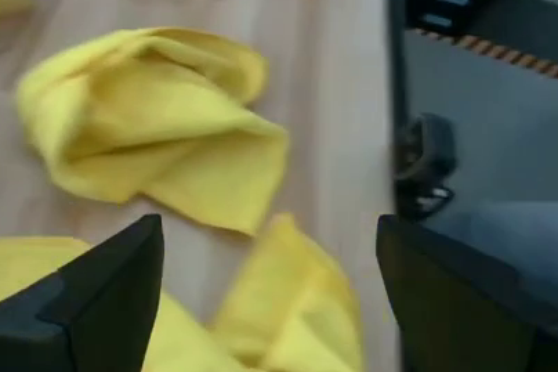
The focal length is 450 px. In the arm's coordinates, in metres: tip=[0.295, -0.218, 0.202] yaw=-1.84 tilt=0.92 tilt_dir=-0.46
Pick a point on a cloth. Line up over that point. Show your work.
Cloth: at (140, 125)
Where the gripper would land: (177, 343)
Offset right in the picture ≈ -0.037 m
Offset up in the picture ≈ 0.139 m
Picture right, in the arm's axes = (cos(yaw), sin(yaw)) = (cos(-1.84), sin(-1.84)) = (-0.266, -0.964)
Picture up, in the arm's axes = (-sin(yaw), cos(yaw)) = (0.964, -0.266)
Move = offset right * picture right + offset up * picture up = -0.037 * (-0.266, -0.964) + 0.139 * (0.964, -0.266) = (0.144, -0.001) m
Goal = tip + move = (0.295, -0.218) + (0.144, -0.001) = (0.439, -0.219) m
Length of the move = sqrt(0.144^2 + (-0.001)^2) = 0.144 m
Lined up before the move (within 0.02 m)? 0.144 >= 0.02, so no
